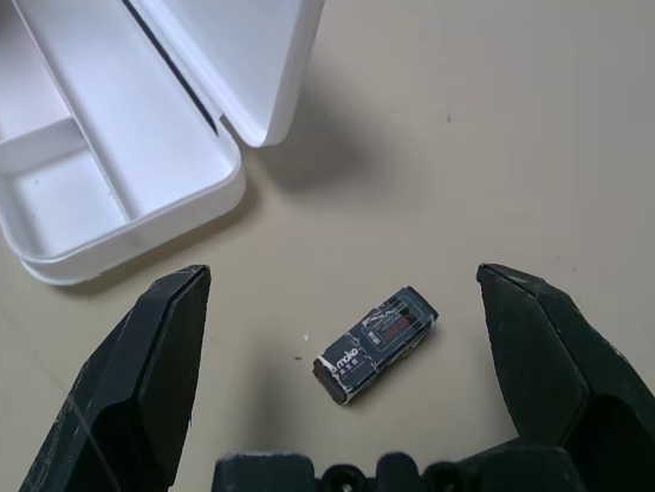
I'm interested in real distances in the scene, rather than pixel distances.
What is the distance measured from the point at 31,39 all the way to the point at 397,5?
0.187 meters

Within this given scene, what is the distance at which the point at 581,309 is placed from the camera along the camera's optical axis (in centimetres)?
16.7

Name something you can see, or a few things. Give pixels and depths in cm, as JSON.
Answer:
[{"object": "tiny dark grey block", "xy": [375, 344], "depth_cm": 14.5}]

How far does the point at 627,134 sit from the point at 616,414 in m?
0.173

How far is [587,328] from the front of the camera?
89 mm

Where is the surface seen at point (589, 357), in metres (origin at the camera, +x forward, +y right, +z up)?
(0.082, 0.046, -0.020)

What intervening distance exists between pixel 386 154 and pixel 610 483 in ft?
0.487

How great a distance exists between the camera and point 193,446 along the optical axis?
5.45 inches

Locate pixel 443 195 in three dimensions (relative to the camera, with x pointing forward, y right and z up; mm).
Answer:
(190, 46, 20)

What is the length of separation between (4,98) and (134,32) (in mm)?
68

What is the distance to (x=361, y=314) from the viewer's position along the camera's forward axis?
0.538 ft

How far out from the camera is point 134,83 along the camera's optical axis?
20.9cm

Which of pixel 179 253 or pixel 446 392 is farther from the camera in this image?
pixel 179 253

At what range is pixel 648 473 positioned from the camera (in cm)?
7.0

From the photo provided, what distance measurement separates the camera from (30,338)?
0.501ft

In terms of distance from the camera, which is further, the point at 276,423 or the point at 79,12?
the point at 79,12

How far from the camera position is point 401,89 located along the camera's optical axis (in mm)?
222

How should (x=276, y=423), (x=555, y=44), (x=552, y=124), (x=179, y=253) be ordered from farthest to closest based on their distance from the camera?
(x=555, y=44) → (x=552, y=124) → (x=179, y=253) → (x=276, y=423)
